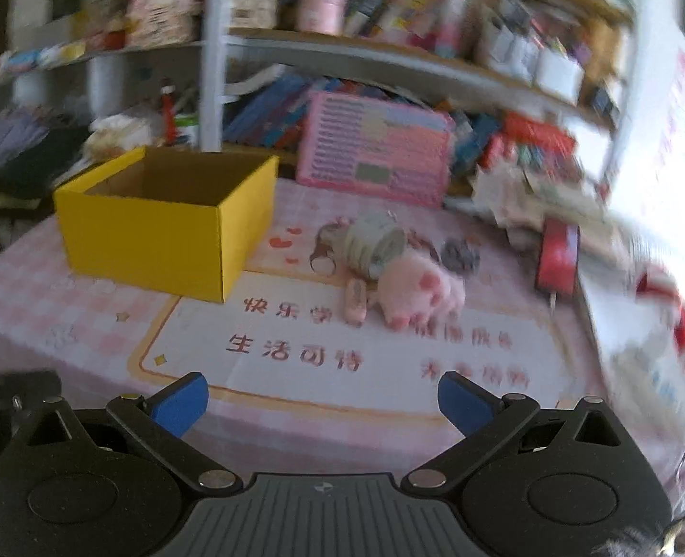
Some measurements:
* **small grey toy (x, y):** <460, 254>
* **the pink plush pig at <422, 290> distance to camera:** 37 centimeters
* **pixel <392, 270> camera distance:** 40 centimeters
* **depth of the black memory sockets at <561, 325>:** no black memory sockets in view
